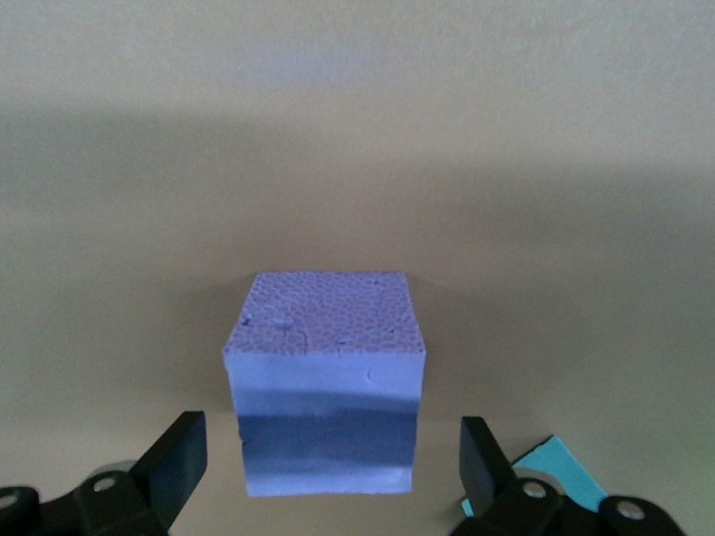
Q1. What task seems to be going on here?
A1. Picking up a block

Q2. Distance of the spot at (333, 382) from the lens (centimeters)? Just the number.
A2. 13.1

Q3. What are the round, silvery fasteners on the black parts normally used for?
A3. Holding parts together

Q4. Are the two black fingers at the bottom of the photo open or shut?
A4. The black fingers are open.

